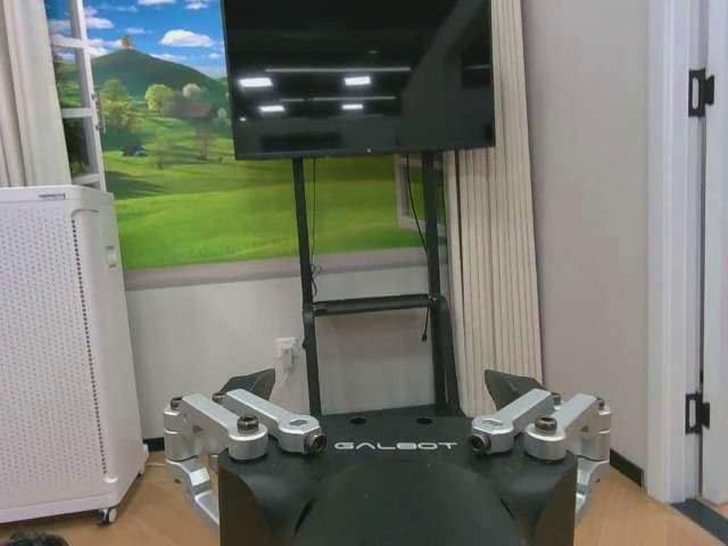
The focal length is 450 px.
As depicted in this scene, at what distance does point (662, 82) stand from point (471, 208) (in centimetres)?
73.4

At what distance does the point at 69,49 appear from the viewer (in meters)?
1.648

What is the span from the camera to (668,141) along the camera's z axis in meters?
1.226

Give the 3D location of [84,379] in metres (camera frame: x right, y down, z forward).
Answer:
(-0.833, 0.307, 1.333)

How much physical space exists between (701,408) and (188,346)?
1.807 m

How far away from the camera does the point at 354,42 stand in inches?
61.22

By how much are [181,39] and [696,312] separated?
2003 mm

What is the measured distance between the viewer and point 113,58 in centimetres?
167.2

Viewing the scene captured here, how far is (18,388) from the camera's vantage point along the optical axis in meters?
1.307

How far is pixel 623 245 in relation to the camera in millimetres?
1422

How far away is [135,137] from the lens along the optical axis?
1711mm

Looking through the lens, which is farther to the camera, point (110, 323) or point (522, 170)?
point (522, 170)

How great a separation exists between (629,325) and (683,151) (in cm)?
54.6

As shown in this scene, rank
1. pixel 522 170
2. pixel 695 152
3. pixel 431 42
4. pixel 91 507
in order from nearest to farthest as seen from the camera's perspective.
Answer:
pixel 695 152
pixel 91 507
pixel 431 42
pixel 522 170

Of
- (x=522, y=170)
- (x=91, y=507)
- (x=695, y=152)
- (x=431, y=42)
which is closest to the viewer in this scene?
(x=695, y=152)

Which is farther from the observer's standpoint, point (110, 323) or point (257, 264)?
point (257, 264)

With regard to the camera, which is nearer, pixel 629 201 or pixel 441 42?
pixel 629 201

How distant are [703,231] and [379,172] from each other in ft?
3.689

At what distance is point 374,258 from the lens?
189.6 centimetres

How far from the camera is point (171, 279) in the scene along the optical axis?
5.864ft

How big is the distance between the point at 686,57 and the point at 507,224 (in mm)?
771

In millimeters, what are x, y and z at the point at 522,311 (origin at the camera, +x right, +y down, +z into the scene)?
(680, 139, 1854)

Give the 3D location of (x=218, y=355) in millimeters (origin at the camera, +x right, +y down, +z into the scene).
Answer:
(-587, 324, 1849)
